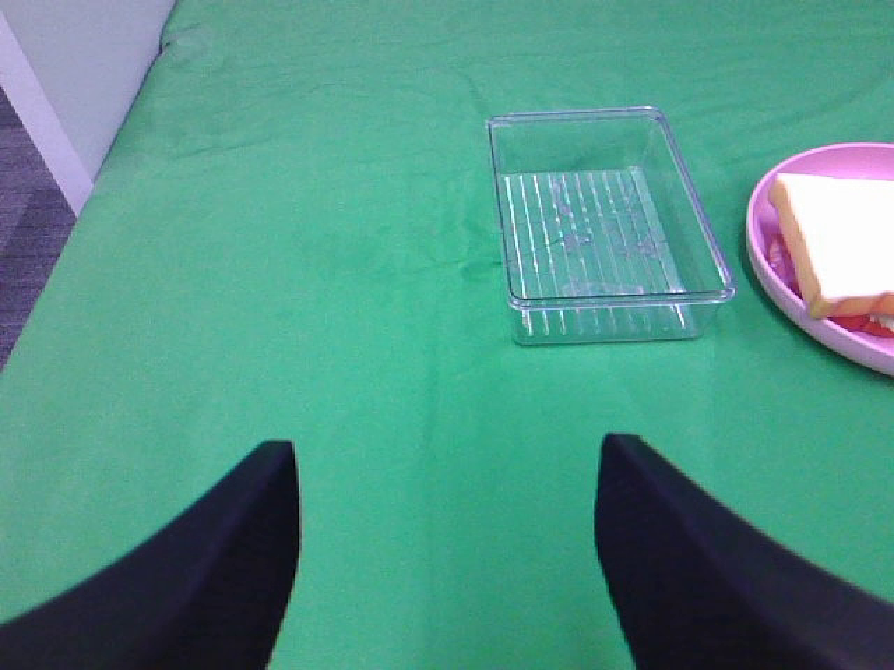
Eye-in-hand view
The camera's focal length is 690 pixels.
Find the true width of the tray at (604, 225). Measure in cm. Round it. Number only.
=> 14
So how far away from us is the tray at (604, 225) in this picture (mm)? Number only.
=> 510
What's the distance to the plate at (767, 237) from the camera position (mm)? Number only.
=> 484
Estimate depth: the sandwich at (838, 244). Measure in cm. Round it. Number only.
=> 43
